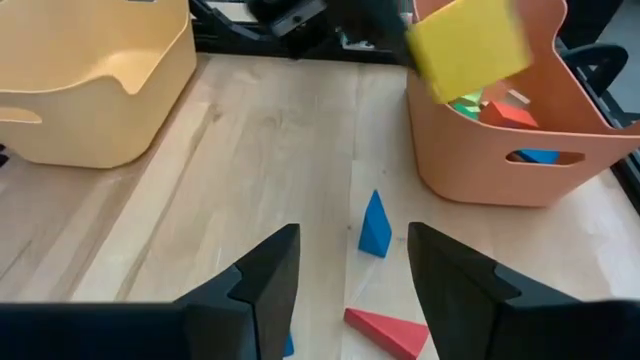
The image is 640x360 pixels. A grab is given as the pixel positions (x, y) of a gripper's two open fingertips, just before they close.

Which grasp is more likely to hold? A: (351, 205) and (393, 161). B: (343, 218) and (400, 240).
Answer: B

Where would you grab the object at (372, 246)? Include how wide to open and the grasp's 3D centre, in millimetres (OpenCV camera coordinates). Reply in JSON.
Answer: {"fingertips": [[353, 217], [393, 231]], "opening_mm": 38, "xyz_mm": [48, 39, 294]}

